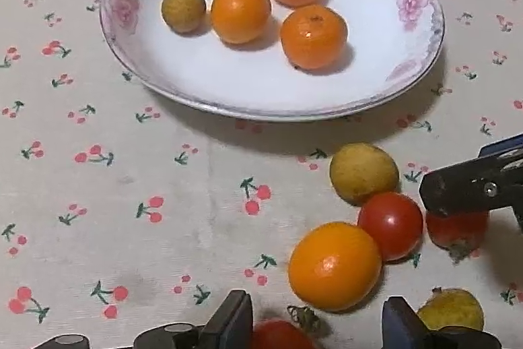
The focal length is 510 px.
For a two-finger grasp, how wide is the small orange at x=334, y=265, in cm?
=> 3.3 cm
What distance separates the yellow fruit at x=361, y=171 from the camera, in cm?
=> 21.5 cm
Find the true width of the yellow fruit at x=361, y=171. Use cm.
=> 2.9 cm
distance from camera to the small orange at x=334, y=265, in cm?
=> 18.5 cm
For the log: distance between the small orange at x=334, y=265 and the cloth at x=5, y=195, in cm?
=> 15.7 cm
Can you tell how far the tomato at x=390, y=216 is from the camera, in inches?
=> 8.1 in
